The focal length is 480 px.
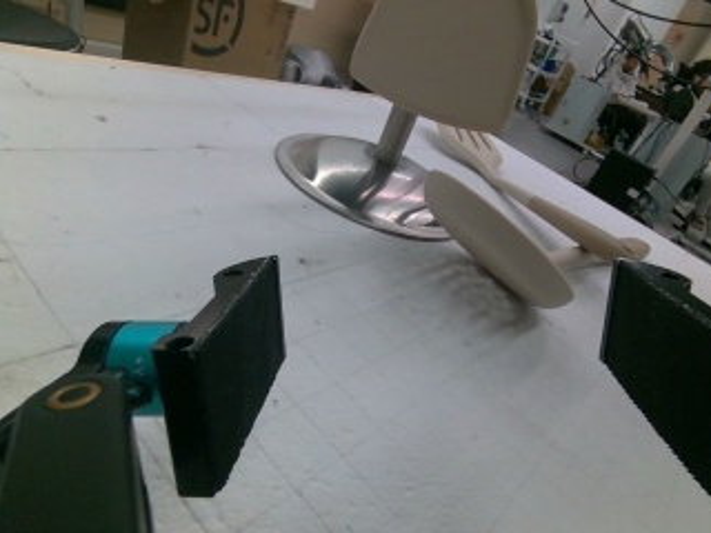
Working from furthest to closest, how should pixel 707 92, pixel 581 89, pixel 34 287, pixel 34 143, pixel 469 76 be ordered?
pixel 581 89 → pixel 707 92 → pixel 469 76 → pixel 34 143 → pixel 34 287

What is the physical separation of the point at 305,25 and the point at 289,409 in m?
3.001

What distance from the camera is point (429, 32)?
0.918 ft

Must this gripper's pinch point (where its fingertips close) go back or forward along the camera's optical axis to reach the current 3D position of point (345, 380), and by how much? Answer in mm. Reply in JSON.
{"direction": "forward", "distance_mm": 72}

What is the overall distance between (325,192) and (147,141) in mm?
106

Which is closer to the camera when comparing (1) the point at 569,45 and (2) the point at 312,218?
(2) the point at 312,218

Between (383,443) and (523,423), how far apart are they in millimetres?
68

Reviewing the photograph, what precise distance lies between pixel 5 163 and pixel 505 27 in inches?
9.96

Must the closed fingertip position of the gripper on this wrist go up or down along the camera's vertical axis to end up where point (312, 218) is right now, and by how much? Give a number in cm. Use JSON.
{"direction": "up", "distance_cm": 3.5}

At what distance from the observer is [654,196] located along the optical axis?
2.801 metres

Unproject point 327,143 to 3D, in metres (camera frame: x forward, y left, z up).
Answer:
(0.363, 0.020, 0.092)

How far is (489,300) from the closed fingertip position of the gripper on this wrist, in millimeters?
171

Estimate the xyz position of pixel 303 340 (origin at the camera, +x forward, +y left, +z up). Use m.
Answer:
(0.195, 0.020, -0.030)

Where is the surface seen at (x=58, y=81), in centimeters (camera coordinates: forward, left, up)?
(31.4, 18.2, 11.5)

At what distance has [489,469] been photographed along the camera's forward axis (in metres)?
0.172

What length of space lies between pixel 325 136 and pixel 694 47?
398.5 centimetres

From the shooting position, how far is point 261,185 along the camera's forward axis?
291mm

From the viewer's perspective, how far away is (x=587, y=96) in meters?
3.865

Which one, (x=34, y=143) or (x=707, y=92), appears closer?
(x=34, y=143)

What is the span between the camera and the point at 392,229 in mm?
298

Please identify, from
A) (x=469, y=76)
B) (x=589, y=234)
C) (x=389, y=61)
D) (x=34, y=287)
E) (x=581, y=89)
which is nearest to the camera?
(x=34, y=287)

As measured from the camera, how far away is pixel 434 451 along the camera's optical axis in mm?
170

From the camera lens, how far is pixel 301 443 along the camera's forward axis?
156mm

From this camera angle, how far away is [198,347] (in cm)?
6.9

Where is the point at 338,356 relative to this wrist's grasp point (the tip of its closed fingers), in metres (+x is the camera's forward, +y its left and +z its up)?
(0.082, 0.026, -0.029)

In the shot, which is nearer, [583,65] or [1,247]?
[1,247]

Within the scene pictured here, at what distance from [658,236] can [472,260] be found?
37.1 centimetres
